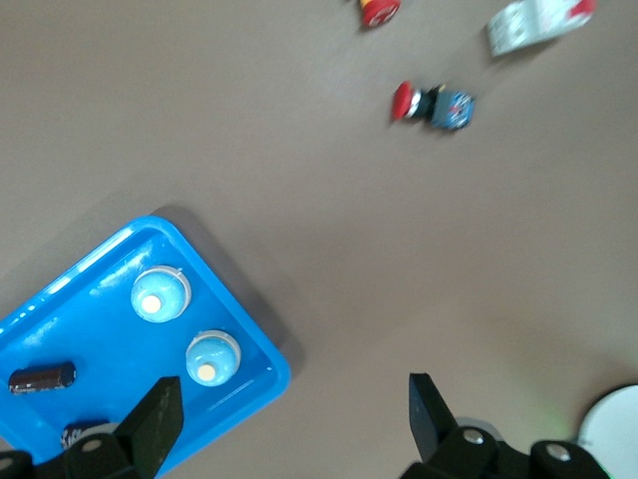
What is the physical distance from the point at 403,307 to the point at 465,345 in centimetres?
9.8

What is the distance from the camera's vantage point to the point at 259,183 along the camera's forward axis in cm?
43.6

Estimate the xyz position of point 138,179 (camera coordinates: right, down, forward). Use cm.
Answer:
(-20.5, -6.9, 43.0)

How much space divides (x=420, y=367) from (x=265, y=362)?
19.7 centimetres

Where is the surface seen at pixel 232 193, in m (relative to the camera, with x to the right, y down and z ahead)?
(-0.100, -0.054, 0.437)

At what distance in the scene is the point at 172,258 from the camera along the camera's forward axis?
0.449m

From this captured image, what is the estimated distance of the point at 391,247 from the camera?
0.457 metres

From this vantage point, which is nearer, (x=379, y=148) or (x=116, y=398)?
(x=379, y=148)

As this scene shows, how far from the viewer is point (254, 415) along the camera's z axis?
1.646 ft

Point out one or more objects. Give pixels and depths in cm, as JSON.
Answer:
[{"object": "bells", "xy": [213, 359], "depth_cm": 43.8}]

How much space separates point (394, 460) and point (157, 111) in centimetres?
53.1

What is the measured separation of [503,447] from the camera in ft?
0.342

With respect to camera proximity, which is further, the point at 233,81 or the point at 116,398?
the point at 116,398

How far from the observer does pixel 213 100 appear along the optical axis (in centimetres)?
41.5

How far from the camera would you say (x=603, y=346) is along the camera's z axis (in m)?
0.495

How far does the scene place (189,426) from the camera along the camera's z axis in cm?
49.1

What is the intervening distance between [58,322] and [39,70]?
0.285 metres

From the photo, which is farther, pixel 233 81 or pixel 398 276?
pixel 398 276
